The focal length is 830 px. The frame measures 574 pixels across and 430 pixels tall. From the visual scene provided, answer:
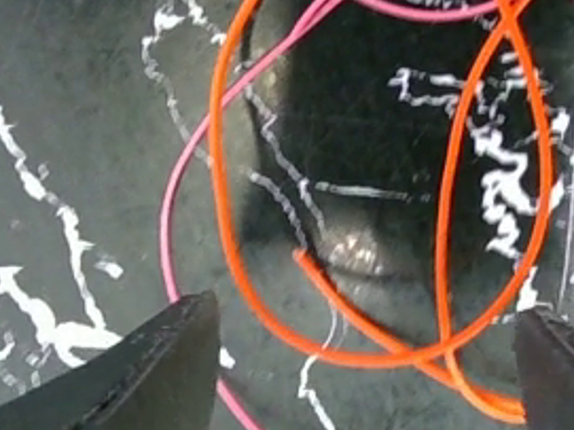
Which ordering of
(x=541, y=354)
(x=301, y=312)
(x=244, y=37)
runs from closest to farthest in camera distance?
1. (x=541, y=354)
2. (x=244, y=37)
3. (x=301, y=312)

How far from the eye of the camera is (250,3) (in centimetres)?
14.7

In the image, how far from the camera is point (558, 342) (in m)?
0.124

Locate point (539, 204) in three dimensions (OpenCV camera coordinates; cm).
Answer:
(4.8, -0.2, 15.3)

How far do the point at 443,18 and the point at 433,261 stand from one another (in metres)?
0.048

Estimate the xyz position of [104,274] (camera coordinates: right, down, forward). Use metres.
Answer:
(-0.038, 0.012, 0.179)

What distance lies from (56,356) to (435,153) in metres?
0.097

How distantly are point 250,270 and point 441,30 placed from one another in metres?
0.062

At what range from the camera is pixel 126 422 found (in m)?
0.103

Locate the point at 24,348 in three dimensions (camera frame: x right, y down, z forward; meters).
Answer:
(-0.058, 0.030, 0.191)

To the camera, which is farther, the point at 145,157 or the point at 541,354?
the point at 145,157

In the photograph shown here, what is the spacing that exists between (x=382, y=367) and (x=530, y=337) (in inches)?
1.72

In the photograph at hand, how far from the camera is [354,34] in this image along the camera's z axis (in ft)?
0.485

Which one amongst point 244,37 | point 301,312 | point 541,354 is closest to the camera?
point 541,354

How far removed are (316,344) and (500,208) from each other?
0.156 ft

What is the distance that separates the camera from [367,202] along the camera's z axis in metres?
0.160

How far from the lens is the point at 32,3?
158 millimetres

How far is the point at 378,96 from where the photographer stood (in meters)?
0.151

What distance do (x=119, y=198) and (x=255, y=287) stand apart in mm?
33

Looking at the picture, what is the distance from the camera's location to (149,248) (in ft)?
0.572

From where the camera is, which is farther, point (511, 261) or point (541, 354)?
point (511, 261)

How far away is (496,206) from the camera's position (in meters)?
0.155

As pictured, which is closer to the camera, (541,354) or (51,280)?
(541,354)
